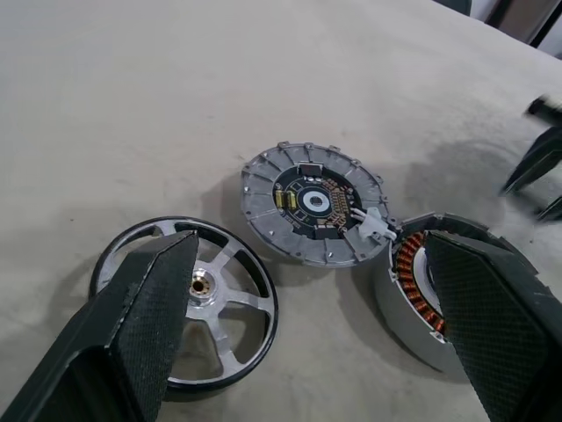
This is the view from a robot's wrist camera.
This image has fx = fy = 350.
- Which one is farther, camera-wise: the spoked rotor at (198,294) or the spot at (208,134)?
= spot at (208,134)
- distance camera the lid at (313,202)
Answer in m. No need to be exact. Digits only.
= 0.19
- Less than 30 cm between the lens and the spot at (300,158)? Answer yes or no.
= Yes.
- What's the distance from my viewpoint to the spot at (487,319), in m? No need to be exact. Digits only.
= 0.07
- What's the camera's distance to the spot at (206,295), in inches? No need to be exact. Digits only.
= 6
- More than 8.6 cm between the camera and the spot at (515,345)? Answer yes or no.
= No.
